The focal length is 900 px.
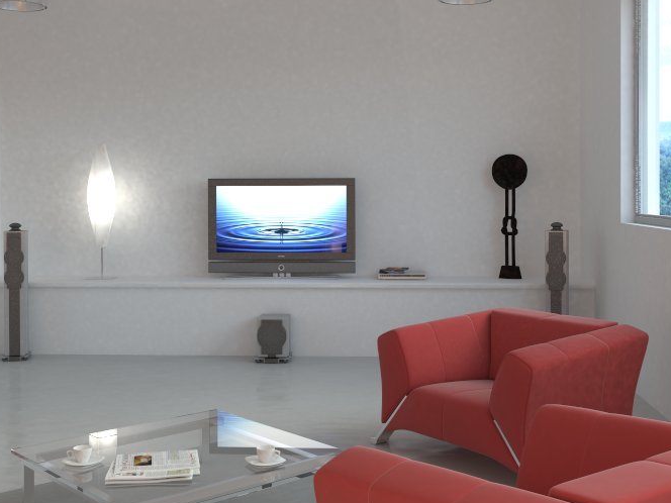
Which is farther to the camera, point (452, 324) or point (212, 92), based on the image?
point (212, 92)

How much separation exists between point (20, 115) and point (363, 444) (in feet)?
17.2

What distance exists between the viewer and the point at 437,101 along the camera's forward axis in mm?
8306

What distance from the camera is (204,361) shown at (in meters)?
7.73

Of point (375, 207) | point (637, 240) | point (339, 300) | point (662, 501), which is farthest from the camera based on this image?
point (375, 207)

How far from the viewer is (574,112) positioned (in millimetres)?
8228

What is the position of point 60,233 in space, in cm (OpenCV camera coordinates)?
(-264, -17, 862)

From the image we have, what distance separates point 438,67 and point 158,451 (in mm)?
5357

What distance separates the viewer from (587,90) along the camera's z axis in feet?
25.9

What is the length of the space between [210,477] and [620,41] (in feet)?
15.6

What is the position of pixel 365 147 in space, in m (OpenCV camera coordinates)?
(0.28, -0.97, 8.38)

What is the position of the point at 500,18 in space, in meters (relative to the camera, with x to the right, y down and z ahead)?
(1.54, -2.16, 8.21)

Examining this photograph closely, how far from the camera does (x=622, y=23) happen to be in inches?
264

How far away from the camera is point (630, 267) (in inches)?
258

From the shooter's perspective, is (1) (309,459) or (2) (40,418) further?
(2) (40,418)

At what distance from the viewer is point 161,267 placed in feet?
28.2

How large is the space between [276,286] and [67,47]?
311 centimetres

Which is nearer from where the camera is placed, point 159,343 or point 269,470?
point 269,470

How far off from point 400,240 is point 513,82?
1.81 meters

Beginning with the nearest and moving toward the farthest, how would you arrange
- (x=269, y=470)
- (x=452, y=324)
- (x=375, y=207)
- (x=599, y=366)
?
(x=269, y=470) → (x=599, y=366) → (x=452, y=324) → (x=375, y=207)

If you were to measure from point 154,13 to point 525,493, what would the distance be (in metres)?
7.20

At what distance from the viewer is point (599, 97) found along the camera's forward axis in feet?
24.4

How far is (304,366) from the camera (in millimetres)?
7487
